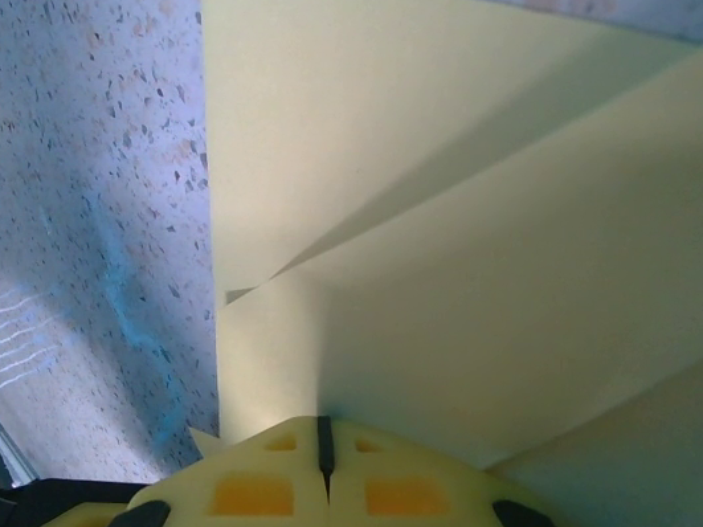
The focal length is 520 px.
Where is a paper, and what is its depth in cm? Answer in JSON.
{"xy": [569, 277], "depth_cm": 5.2}
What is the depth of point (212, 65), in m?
0.080
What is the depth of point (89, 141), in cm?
12.4
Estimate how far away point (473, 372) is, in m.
0.065
